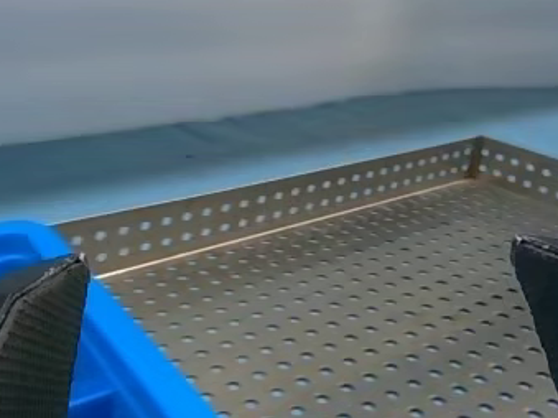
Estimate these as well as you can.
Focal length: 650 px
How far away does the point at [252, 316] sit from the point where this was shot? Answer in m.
0.363 m
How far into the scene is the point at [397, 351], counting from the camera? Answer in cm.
33.8 cm
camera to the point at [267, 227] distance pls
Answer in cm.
45.7 cm
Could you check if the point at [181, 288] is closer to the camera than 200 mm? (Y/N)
N
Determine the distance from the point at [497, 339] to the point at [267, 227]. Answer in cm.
17.2 cm
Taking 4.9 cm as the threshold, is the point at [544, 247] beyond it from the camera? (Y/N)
Y
